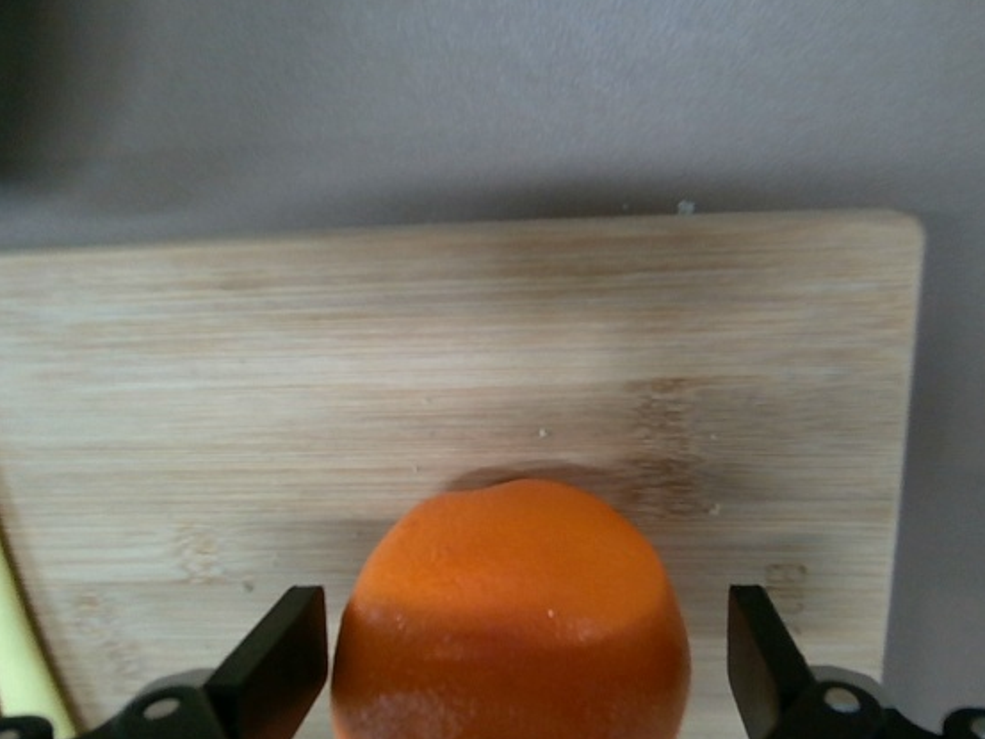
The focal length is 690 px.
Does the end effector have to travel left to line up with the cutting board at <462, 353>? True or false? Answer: true
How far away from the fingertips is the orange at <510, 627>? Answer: roughly 4.4 centimeters
